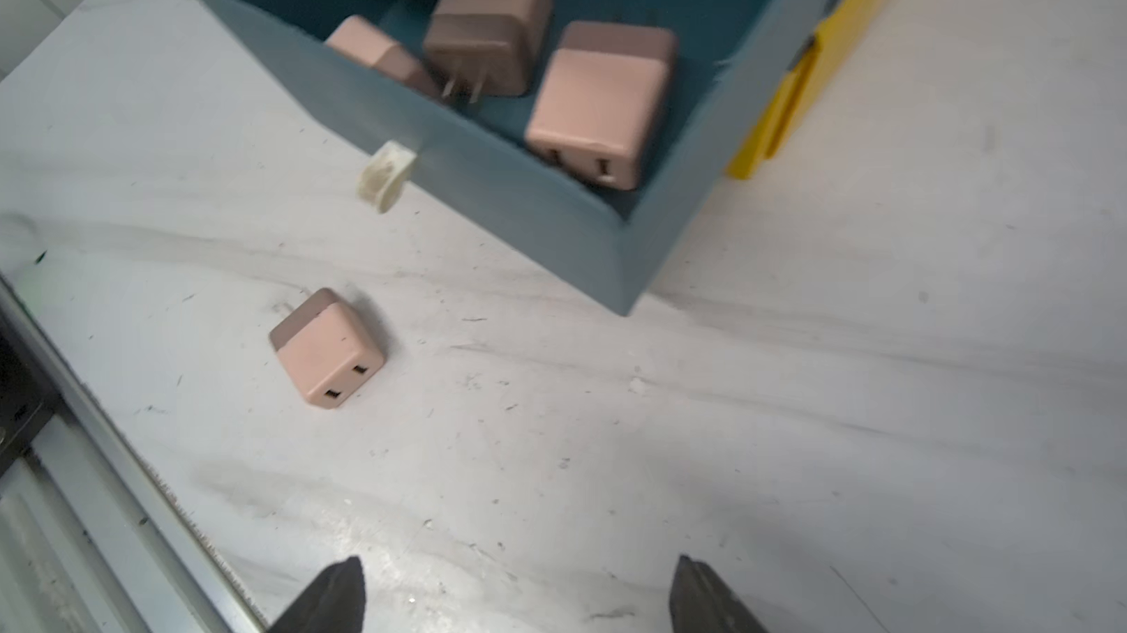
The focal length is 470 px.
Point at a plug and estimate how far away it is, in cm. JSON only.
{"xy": [494, 8], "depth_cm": 17.6}
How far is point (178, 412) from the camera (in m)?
0.269
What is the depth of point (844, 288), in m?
0.212
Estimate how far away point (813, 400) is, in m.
0.200
